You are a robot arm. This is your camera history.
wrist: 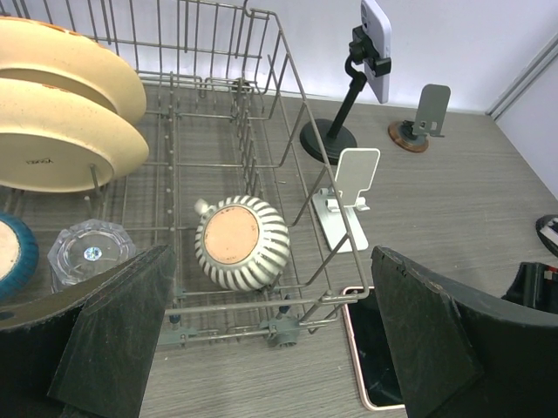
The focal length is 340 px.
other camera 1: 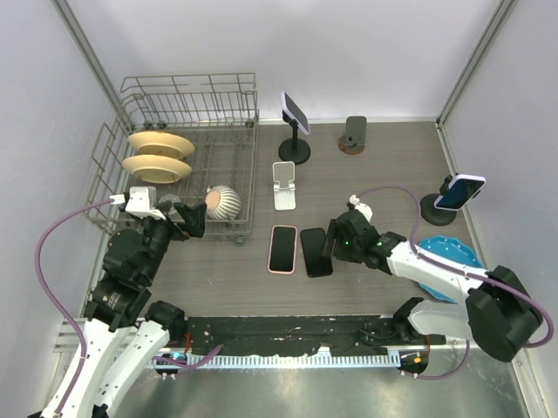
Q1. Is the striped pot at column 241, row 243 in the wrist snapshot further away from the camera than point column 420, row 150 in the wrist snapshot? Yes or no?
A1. No.

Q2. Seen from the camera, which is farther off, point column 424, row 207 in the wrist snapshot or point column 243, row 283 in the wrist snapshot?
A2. Point column 424, row 207 in the wrist snapshot.

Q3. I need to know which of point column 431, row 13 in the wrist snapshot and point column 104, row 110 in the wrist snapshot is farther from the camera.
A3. Point column 431, row 13 in the wrist snapshot.

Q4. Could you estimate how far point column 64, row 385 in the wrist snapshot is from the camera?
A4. 2.8 inches.

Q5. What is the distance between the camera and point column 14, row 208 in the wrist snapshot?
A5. 16.6 inches.

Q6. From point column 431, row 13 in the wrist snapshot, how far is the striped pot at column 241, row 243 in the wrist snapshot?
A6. 24.8 inches.

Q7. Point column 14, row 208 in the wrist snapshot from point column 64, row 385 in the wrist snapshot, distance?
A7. 17.8 inches.

